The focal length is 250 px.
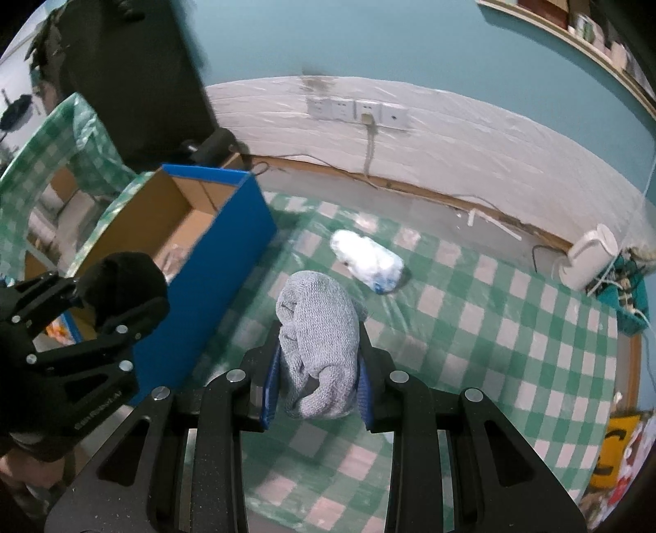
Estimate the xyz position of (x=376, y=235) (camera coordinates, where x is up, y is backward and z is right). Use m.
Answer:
(0.041, -0.333, 0.080)

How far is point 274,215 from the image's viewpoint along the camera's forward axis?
390 millimetres

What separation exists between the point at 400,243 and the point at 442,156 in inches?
22.75

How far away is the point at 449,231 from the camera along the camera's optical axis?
77.3 centimetres

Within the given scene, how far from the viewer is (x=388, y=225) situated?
0.334 metres

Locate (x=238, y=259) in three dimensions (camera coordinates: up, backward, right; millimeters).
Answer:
(7, -312, -100)

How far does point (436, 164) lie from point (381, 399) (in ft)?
2.796

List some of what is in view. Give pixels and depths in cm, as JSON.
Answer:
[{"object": "green checked tablecloth", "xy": [471, 320], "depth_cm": 27.0}, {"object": "grey knitted roll", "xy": [317, 340], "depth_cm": 9.5}, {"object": "box", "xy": [213, 263], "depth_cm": 26.8}]

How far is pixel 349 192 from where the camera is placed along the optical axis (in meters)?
0.922

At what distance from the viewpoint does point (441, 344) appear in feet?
0.873

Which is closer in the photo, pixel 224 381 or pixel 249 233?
pixel 224 381

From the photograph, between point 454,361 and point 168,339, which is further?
point 454,361

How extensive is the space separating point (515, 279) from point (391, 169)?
0.679 metres

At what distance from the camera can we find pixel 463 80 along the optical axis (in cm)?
45.5

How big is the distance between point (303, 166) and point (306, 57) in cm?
47.8

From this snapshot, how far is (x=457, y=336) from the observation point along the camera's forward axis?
266mm

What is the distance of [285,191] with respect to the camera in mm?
980

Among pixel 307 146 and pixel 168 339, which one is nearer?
pixel 168 339
